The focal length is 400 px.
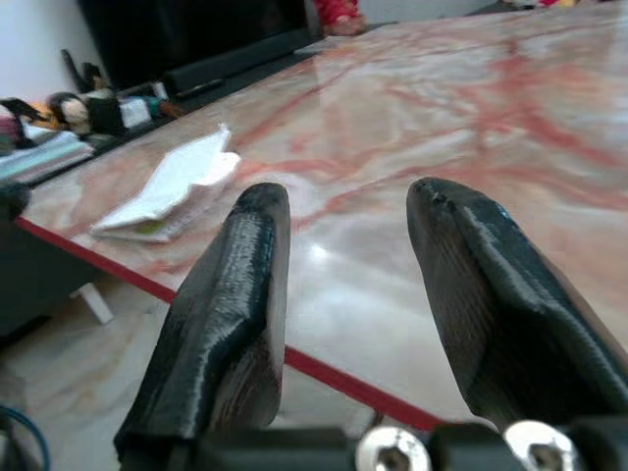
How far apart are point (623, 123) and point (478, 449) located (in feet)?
1.210

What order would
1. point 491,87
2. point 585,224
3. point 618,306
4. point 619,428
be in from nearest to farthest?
point 619,428
point 618,306
point 585,224
point 491,87

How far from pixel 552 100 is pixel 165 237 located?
0.373m

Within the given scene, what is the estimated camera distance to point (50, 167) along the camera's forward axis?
3.261 feet

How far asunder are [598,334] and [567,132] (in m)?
0.320

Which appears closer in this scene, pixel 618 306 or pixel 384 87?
pixel 618 306

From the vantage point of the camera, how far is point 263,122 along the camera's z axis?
498mm

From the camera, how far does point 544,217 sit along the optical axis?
228 millimetres

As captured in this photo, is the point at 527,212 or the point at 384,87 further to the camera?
the point at 384,87

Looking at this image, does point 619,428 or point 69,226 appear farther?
point 69,226

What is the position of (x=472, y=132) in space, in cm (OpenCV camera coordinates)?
(14.1, -8.7, 35.0)

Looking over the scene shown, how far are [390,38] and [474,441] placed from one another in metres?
0.862

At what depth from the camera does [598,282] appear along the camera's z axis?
0.180m

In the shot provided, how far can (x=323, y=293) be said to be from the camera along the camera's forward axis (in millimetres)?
205

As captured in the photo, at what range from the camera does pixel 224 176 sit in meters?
0.307

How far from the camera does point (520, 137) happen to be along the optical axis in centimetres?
32.4

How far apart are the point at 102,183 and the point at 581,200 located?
1.413 ft

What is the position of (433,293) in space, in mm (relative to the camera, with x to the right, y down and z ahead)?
(26, 13, 85)

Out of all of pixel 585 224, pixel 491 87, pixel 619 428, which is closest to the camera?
pixel 619 428

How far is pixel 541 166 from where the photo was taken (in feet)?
0.921

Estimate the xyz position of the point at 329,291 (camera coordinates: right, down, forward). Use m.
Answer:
(0.008, 0.031, 0.205)

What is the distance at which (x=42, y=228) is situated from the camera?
35.2 cm

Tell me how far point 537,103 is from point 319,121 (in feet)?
0.737
